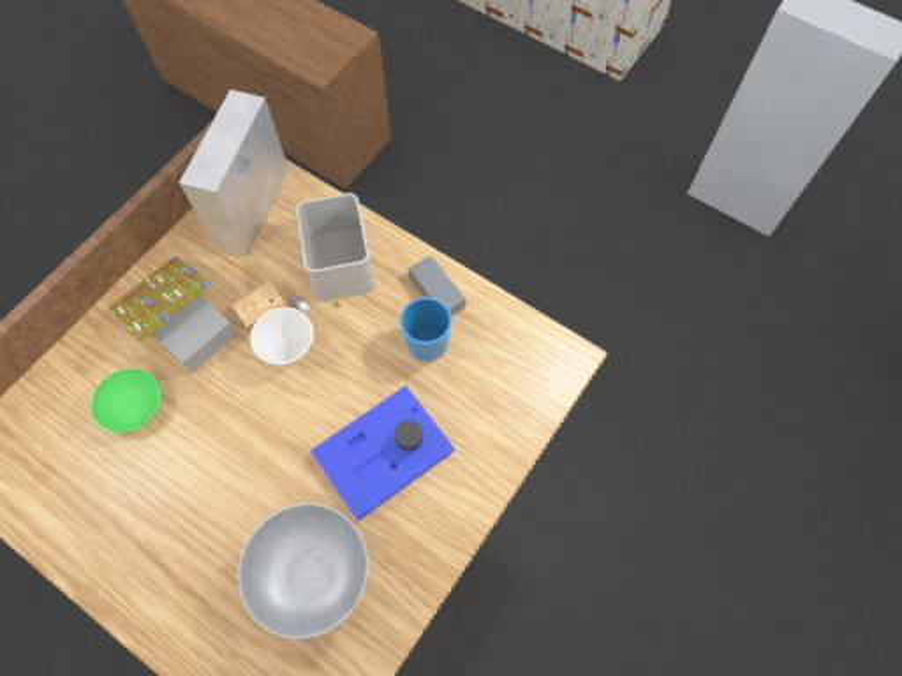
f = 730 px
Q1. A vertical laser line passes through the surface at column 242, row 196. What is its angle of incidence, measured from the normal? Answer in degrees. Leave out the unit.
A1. 90

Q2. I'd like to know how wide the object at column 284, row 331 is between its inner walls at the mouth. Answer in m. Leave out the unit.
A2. 0.093

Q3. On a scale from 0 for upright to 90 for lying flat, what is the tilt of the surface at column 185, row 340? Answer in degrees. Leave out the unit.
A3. 90

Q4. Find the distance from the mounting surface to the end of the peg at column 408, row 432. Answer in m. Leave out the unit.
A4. 0.029

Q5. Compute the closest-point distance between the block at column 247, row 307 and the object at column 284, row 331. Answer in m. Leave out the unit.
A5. 0.018

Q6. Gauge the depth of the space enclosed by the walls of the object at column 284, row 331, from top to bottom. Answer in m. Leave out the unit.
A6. 0.047

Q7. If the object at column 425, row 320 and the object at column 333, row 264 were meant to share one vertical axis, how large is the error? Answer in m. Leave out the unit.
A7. 0.215

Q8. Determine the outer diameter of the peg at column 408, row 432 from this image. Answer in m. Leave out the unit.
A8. 0.042

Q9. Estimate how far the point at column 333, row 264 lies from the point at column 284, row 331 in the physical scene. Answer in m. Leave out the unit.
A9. 0.149

